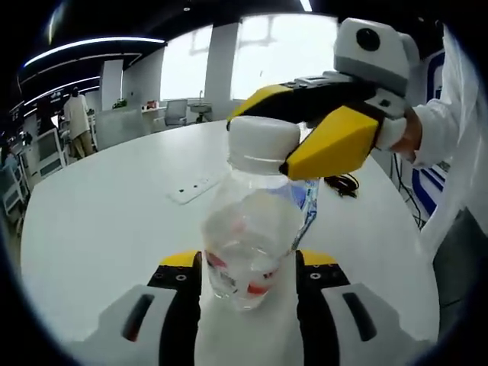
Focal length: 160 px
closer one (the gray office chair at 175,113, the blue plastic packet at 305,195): the blue plastic packet
